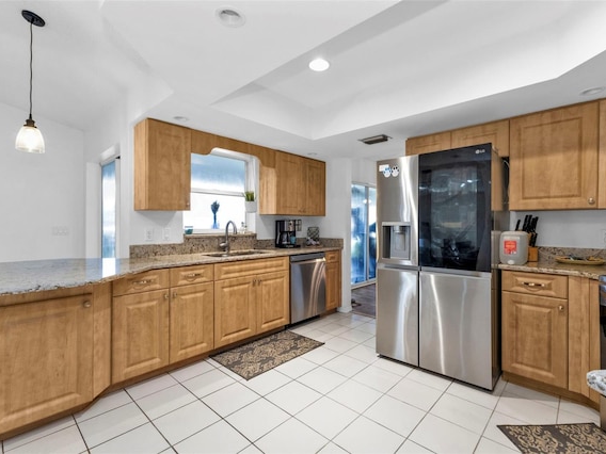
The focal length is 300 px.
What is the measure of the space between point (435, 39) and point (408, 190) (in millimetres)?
1173

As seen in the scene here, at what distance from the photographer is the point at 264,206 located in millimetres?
3995

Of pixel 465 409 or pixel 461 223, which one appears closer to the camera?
pixel 465 409

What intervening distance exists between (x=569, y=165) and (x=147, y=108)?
11.7ft

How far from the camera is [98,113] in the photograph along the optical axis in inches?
144

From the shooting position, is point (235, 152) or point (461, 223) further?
point (235, 152)

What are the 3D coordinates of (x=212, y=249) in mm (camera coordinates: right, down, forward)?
(-1074, 277, 3588)

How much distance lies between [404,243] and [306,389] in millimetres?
1518

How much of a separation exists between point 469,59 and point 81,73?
10.8 ft

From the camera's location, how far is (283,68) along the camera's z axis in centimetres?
246

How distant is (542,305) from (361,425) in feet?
5.37

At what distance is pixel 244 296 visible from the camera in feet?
10.2

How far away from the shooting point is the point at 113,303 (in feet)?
7.41

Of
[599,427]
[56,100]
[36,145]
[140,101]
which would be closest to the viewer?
[599,427]

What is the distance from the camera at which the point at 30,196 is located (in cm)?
383

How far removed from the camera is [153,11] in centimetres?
146

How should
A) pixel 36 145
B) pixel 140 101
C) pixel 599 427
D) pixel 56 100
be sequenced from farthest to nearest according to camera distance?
pixel 56 100, pixel 140 101, pixel 36 145, pixel 599 427

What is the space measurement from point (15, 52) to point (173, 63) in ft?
5.02

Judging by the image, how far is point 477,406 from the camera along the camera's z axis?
2077 millimetres

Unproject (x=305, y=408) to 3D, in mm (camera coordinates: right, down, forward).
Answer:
(22, 1283, 2084)

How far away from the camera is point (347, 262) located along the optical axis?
14.5 feet

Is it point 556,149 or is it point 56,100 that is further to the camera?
point 56,100

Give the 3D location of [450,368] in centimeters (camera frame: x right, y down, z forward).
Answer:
(124, 119, 243)
